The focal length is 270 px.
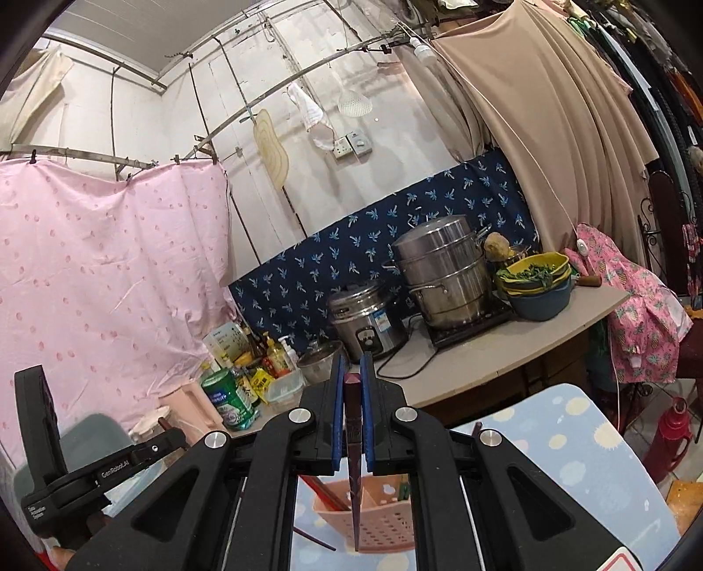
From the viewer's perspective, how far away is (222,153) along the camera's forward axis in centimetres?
122.8

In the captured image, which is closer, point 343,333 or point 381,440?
point 381,440

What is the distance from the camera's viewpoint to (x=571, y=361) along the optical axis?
2.154 feet

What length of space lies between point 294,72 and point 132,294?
1.335m

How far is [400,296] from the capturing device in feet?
3.902

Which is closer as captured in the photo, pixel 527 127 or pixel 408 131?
pixel 527 127

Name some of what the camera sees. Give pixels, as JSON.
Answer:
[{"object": "dark brown chopstick", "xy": [353, 483]}]

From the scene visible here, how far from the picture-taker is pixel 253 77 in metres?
1.110

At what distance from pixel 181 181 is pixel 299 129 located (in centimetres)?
63.1

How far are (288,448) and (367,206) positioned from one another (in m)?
1.120

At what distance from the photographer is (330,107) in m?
1.126

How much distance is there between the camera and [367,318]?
0.918 m

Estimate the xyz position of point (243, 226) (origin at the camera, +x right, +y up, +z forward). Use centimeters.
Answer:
(-57.5, 35.8, 130.8)

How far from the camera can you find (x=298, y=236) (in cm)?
128.3

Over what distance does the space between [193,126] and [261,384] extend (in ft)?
4.933

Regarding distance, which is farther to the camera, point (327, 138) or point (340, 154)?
point (340, 154)

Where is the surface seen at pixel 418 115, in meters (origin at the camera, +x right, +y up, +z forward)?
(0.314, 0.876, 1.091)

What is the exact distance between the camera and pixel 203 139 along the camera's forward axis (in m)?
1.046
